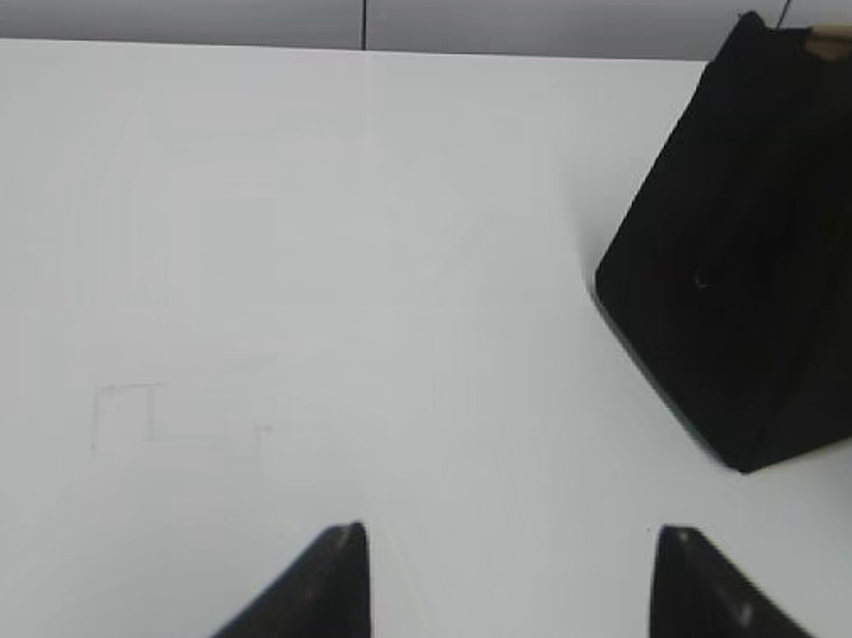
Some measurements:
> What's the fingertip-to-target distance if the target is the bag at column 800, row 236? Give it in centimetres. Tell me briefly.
I estimate 28.8cm.
